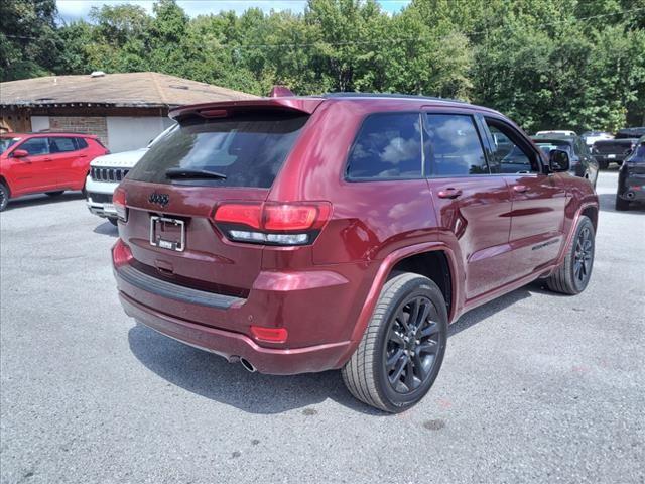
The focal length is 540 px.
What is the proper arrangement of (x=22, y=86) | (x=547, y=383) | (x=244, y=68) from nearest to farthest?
(x=547, y=383) < (x=22, y=86) < (x=244, y=68)

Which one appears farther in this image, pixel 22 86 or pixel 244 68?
pixel 244 68

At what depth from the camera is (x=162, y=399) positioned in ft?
11.2

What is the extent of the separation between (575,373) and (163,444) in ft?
9.01

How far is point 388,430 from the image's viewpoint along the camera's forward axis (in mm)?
3061

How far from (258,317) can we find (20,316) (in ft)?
11.3

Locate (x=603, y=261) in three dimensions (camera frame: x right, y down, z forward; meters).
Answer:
(3.64, 0.25, 6.95)

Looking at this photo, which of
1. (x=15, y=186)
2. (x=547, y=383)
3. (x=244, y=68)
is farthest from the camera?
(x=244, y=68)

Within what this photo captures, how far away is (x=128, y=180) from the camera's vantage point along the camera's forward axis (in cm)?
360

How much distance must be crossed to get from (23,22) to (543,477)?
39302mm

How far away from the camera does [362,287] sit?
2869 millimetres

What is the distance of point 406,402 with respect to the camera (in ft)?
10.5

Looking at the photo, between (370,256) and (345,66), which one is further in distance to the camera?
(345,66)

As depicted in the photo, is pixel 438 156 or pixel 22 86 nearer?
pixel 438 156

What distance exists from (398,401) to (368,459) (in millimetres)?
469

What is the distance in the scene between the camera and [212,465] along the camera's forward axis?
275 cm

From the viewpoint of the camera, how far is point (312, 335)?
2760mm

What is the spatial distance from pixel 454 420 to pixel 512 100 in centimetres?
3433

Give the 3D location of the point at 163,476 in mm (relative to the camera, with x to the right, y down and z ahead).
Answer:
(-790, 1167, 2666)

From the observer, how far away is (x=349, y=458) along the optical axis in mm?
2797

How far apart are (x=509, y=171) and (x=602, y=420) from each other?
204 centimetres

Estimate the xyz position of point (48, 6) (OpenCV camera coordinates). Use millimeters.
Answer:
(-17517, -15065, 34281)

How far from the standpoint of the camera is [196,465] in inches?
108
